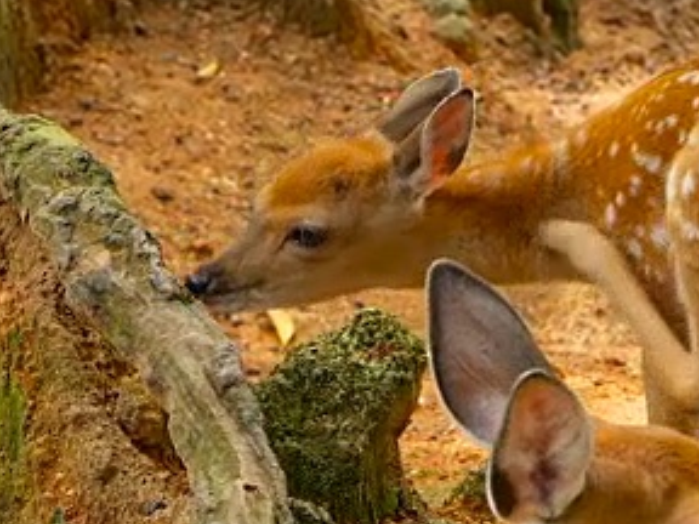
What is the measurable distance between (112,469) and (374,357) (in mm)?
1036

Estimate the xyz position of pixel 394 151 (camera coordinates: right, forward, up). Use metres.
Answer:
(0.13, 7.16, 0.33)

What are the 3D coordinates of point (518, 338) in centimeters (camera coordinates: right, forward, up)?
(28, 402, -13)

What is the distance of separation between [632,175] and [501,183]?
2.05 feet

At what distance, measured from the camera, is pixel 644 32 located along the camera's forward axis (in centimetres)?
1292

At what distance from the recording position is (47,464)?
5306mm

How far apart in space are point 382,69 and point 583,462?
7.50m

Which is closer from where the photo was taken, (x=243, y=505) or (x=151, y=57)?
(x=243, y=505)

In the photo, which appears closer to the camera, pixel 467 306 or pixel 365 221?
pixel 467 306

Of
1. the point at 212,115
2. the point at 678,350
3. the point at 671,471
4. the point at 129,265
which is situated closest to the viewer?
the point at 671,471

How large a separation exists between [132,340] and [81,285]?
240 mm

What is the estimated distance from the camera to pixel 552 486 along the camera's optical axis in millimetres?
3739

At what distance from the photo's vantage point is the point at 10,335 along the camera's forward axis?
5.56 meters

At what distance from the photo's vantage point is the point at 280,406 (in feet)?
19.0

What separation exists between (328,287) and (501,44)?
4.91m

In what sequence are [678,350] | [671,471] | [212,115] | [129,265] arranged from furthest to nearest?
1. [212,115]
2. [678,350]
3. [129,265]
4. [671,471]

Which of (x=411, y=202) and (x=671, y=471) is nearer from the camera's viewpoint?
(x=671, y=471)

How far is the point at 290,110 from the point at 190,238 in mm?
1345

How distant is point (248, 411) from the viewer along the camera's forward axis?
4.72 metres

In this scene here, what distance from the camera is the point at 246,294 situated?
7262mm

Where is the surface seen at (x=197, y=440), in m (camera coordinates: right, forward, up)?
(-0.30, 4.69, -0.35)

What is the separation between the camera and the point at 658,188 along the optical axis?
21.4 ft

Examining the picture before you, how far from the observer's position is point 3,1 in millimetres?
9794
